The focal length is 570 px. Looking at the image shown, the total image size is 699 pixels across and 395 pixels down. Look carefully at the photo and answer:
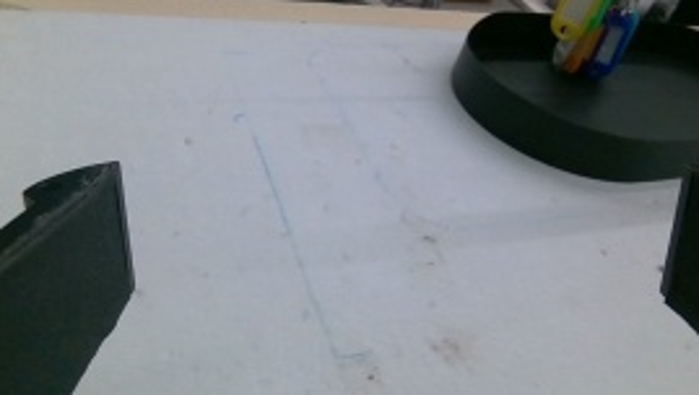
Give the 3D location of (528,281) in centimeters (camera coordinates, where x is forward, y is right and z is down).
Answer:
(24.8, 7.7, 3.6)

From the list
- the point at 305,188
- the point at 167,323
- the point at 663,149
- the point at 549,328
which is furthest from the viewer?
the point at 663,149

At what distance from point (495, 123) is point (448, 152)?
0.039 m

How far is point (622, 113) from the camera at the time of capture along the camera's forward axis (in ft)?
1.276

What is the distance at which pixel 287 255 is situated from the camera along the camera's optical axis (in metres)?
0.230

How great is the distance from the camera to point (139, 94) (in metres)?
0.291

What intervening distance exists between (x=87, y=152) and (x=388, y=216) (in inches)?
5.49

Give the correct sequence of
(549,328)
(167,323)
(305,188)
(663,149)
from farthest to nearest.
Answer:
(663,149) → (305,188) → (549,328) → (167,323)

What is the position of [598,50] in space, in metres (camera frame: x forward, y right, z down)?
(0.400, 0.179, -0.106)

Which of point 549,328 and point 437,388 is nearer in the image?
point 437,388

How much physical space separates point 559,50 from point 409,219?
226 millimetres

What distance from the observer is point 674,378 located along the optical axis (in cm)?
22.5

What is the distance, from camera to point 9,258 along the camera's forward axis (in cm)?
6.0

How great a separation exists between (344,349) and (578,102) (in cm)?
27.0

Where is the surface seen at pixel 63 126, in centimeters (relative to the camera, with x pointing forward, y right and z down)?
(26.1, -13.5, -3.4)

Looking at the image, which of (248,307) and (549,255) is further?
(549,255)

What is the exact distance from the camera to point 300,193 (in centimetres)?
25.9

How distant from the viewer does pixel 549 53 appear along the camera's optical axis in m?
0.431

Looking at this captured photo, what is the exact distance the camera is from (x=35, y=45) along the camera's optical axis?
307mm

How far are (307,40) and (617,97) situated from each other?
227 millimetres

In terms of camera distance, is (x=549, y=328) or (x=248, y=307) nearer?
(x=248, y=307)

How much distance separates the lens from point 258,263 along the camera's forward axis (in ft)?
0.735

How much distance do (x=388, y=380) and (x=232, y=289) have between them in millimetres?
65
